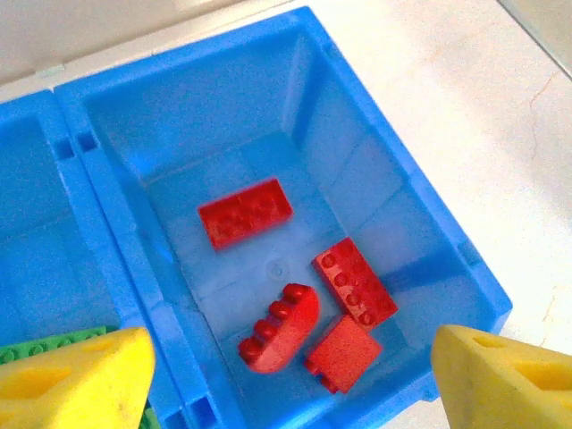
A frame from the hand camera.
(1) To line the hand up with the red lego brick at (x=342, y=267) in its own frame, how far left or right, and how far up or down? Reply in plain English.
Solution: The sideways and vertical offset from the gripper's axis to the red lego brick at (x=342, y=267) is 1.5 inches right and 2.9 inches down.
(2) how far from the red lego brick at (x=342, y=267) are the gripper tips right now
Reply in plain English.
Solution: From the fingertips, the distance to the red lego brick at (x=342, y=267) comes to 6.5 inches.
